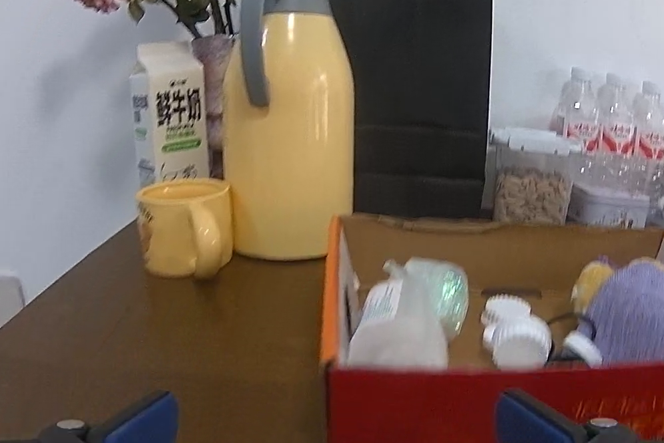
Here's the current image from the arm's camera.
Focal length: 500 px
Operator: Viewing this photo upside down, on which side of the shiny crumpled wrapper does the yellow mug appear: right or left?
Robot: right
Operator: Which way would a fan aimed from the yellow jug at the yellow mug push the air, left or right as seen by the camera?
Robot: left
Operator: If this picture were rotated 90 degrees clockwise, which of the yellow jug or the yellow mug would be further left?
Robot: the yellow mug
Operator: If the column index for the shiny crumpled wrapper were accidentally copied from the yellow jug, would it be too small or too large, with columns numbered left to right?
Robot: too small
